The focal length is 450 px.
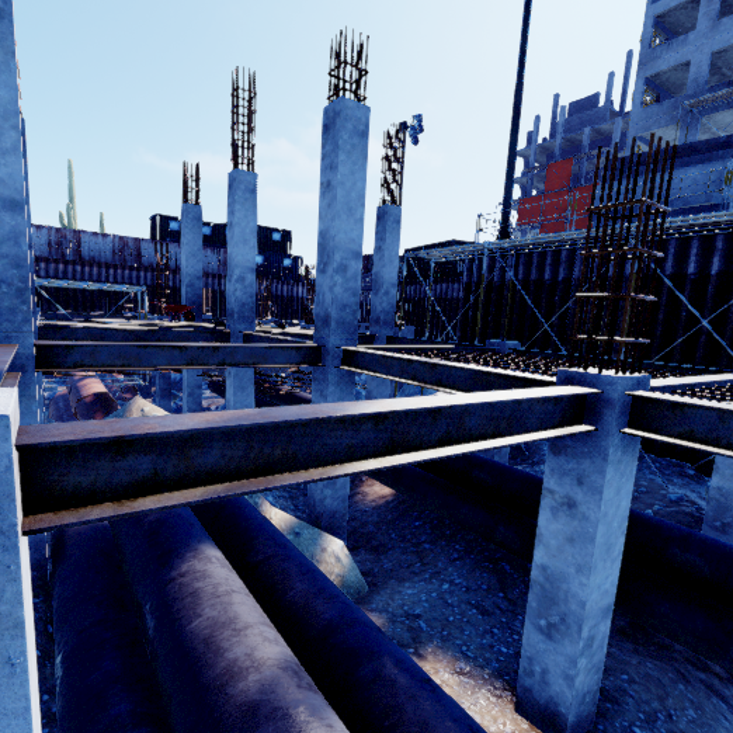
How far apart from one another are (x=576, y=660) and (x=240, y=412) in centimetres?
438

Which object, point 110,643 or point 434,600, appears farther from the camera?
point 434,600

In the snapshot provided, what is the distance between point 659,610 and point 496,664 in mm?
2171

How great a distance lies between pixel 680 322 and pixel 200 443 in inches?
528

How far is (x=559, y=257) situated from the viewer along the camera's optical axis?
588 inches

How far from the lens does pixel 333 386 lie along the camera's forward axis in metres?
8.30

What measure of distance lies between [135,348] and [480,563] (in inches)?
269

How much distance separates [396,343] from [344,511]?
717 centimetres

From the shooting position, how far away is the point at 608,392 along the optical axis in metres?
4.22

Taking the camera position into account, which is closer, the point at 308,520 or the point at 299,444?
the point at 299,444

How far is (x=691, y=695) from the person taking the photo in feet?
18.5

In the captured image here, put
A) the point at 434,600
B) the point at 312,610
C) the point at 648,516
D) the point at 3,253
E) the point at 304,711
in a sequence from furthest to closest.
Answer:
the point at 434,600
the point at 648,516
the point at 3,253
the point at 312,610
the point at 304,711

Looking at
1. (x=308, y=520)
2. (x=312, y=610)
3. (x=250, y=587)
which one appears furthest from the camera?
(x=308, y=520)

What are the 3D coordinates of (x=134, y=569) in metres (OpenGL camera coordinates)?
(-2.43, -2.12, -4.49)

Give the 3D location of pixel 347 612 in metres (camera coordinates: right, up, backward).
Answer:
(-0.18, -2.31, -4.09)

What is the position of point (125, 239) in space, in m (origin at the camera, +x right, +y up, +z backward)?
(-18.32, 9.61, -33.96)

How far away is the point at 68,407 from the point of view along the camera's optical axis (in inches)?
650

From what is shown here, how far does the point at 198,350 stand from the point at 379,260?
30.0 feet

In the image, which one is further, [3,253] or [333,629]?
[3,253]

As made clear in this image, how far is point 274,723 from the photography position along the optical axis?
101 inches

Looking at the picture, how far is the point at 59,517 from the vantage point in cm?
183

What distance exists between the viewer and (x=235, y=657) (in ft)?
10.1

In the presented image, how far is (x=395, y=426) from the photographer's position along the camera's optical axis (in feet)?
9.82
